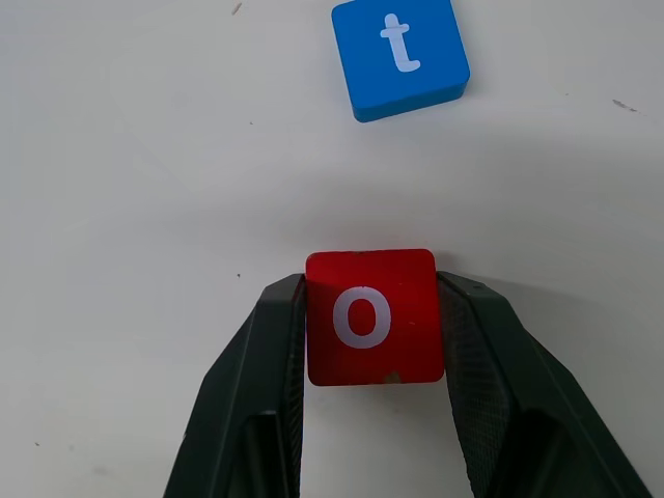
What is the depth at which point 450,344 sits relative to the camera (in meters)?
0.087

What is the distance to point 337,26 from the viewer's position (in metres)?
0.111

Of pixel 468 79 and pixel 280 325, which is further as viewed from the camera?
pixel 468 79

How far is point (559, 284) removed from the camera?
0.356ft

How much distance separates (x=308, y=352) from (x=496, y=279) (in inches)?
2.19

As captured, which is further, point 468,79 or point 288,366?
point 468,79

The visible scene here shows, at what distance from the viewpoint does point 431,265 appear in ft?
0.309

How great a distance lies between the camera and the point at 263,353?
6.7 cm

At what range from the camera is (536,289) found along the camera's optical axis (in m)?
0.109

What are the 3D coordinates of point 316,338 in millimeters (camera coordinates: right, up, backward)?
(-2, -20, -92)

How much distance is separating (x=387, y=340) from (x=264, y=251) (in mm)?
47

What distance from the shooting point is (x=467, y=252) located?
0.112 m

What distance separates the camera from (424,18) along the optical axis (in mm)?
109

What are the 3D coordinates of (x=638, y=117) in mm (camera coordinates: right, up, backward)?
(86, 36, -112)

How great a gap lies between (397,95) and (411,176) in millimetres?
22

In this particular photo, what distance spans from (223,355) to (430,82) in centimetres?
8.5

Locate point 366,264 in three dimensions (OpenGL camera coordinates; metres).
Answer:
(0.009, -0.003, -0.094)

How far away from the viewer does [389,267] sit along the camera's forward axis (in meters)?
0.094

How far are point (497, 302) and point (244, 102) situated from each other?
3.67 inches

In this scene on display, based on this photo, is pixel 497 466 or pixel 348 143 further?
pixel 348 143

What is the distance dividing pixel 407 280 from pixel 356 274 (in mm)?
12
